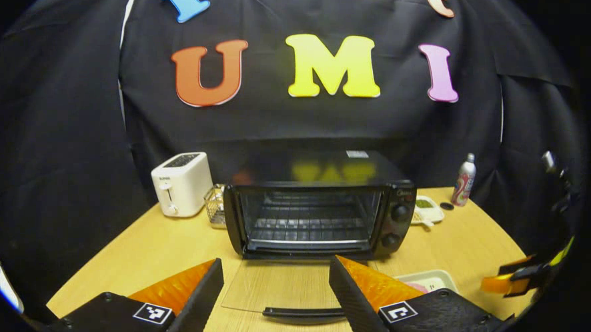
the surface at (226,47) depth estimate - 25.9 inches
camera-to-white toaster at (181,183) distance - 19.2 inches
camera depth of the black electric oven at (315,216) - 18.8 inches
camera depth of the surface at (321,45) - 26.2 inches
